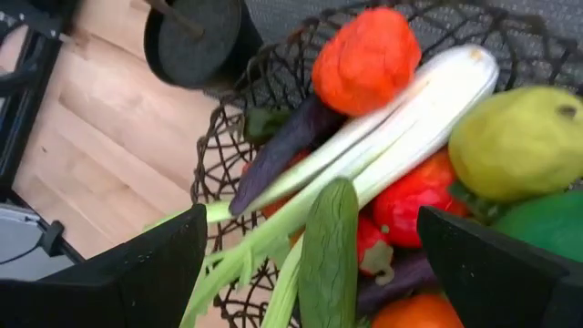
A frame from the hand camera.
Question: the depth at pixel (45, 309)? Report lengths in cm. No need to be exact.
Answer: About 4 cm.

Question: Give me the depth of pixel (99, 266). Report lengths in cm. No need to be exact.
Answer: About 6 cm.

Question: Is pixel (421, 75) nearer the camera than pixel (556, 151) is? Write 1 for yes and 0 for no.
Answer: 0

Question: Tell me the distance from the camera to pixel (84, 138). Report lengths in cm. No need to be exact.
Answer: About 49 cm.

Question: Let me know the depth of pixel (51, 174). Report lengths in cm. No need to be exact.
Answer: About 52 cm.

